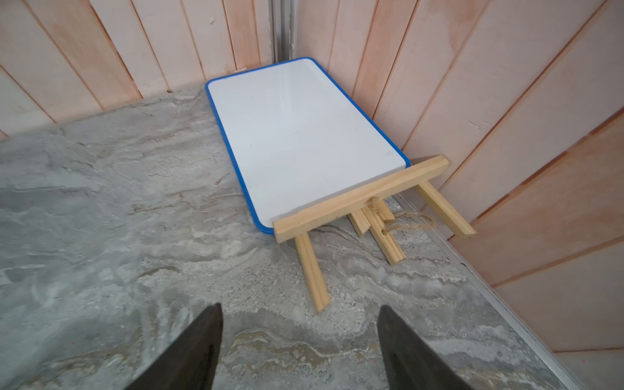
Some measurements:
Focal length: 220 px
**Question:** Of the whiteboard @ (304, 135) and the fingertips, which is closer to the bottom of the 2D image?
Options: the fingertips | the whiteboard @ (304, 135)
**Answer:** the fingertips

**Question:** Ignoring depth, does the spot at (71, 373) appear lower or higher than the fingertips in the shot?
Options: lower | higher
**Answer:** lower

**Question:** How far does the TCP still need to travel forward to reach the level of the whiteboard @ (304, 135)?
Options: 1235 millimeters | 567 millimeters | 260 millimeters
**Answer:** 260 millimeters

